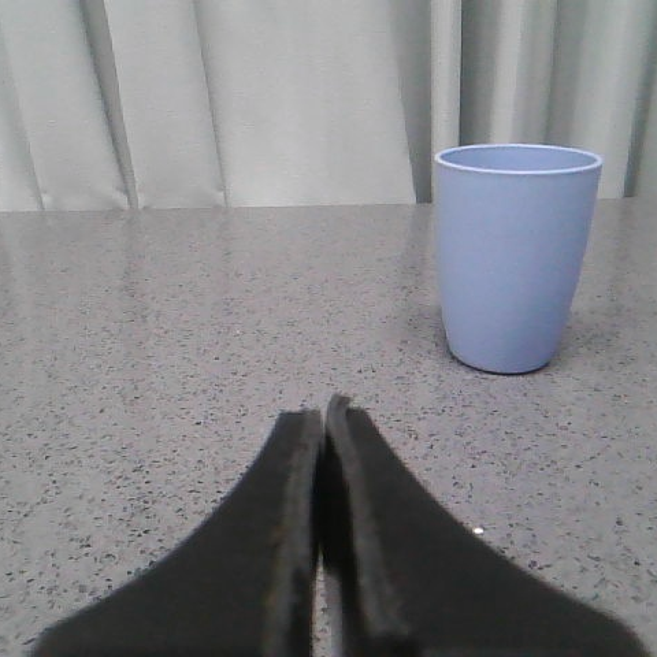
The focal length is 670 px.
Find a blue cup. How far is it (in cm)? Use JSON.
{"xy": [516, 256], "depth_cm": 30.6}
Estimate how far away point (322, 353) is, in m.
0.366
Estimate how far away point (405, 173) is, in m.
0.678
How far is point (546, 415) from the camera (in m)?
0.303
